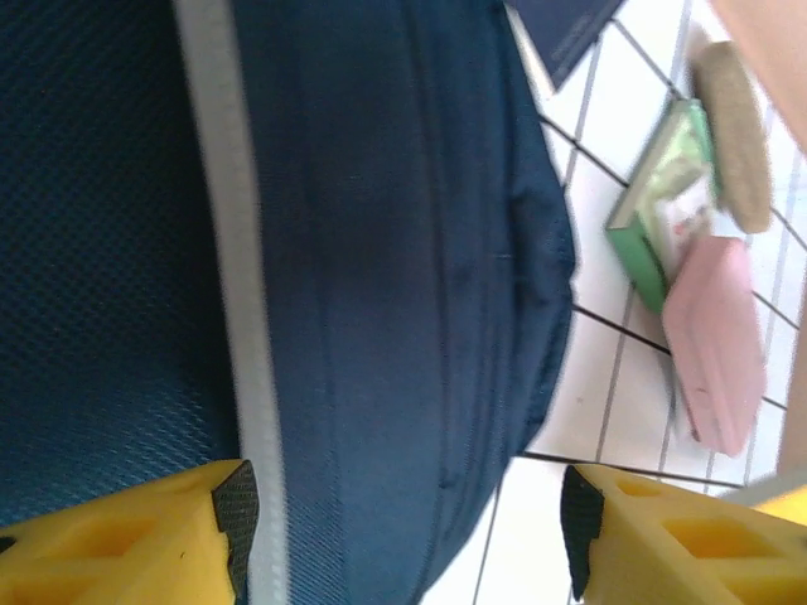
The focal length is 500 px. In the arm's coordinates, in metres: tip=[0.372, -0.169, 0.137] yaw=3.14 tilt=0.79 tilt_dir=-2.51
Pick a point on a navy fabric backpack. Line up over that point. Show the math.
Navy fabric backpack: pixel (391, 270)
Going straight down, the gripper lands at: (312, 440)
Offset right in the image ≈ 0.022 m
Offset up in the image ≈ 0.043 m
Image right, in the arm's axes = (cos(yaw), sin(yaw)) = (cos(3.14), sin(3.14)) = (-1.000, 0.002)
Image up, in the arm's axes = (-sin(yaw), cos(yaw)) = (-0.002, -1.000)
Move = offset right × image right + offset up × image up = 0.022 × (-1.000, 0.002) + 0.043 × (-0.002, -1.000) = (-0.022, -0.043) m
New position = tip + move = (0.372, -0.169) + (-0.022, -0.043) = (0.350, -0.212) m
Length of the move = √((-0.022)² + (-0.043)²) = 0.048 m
Lined up before the move (within 0.02 m)? 0.048 ≥ 0.02, so no
